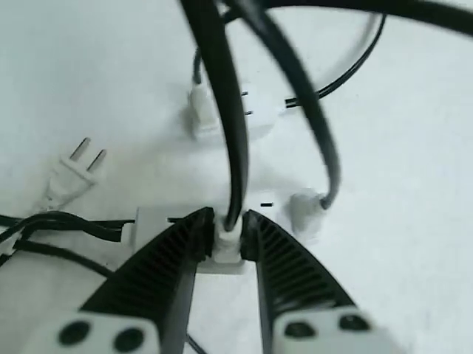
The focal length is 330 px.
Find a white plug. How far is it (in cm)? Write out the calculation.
Location: (72, 178)
Opposite edges: (57, 163), (82, 194)
Apparent span = √((82 - 57)² + (194 - 163)²) = 40 px
Real span ≈ 2.2 cm
Depth = focal length × real span / apparent span = 330 × 2.2 / 40 = 18.2 cm
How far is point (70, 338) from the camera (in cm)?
7.0
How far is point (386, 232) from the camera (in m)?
0.195
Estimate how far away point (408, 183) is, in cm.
20.1
